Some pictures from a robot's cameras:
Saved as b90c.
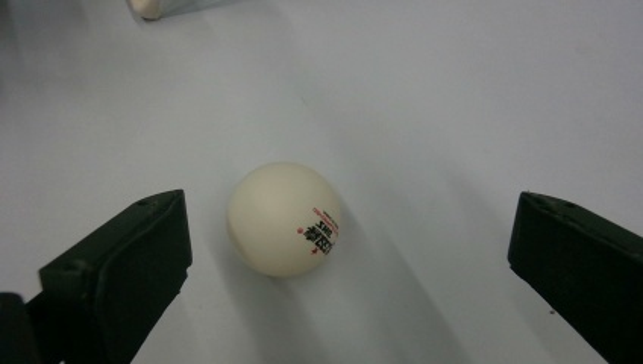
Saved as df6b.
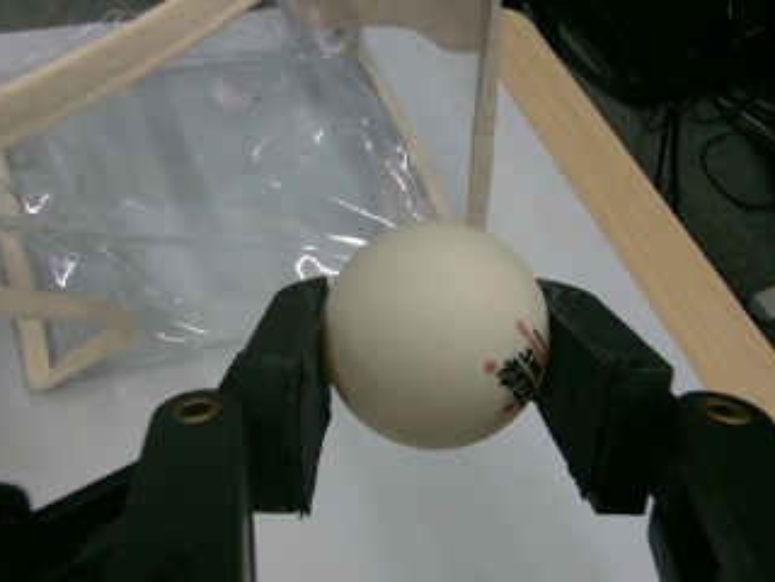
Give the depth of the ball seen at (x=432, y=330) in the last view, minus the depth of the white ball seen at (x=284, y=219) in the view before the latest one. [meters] -0.021 m
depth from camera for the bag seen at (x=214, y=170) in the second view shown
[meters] about 0.326 m
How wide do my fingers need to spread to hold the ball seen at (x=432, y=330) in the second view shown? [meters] about 0.036 m
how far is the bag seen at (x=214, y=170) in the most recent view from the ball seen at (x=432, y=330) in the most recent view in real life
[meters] about 0.284 m
